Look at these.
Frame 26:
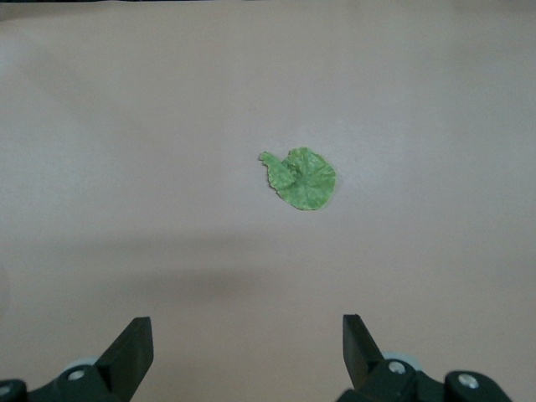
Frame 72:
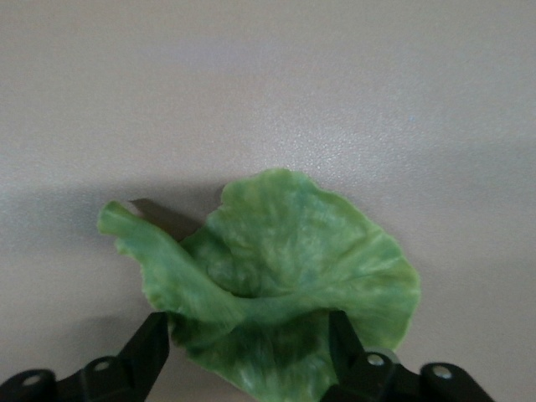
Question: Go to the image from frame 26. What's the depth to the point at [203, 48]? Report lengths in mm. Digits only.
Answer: 588

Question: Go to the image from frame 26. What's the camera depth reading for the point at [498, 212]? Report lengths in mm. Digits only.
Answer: 594

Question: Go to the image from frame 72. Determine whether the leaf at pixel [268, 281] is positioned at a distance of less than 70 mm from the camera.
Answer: nope

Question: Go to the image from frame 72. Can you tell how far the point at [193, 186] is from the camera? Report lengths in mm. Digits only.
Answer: 151

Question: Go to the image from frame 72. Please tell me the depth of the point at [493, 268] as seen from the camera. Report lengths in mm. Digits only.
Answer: 155

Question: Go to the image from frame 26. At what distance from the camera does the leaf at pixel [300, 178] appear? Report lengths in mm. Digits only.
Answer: 588

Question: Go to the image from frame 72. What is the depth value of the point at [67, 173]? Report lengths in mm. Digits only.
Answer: 150

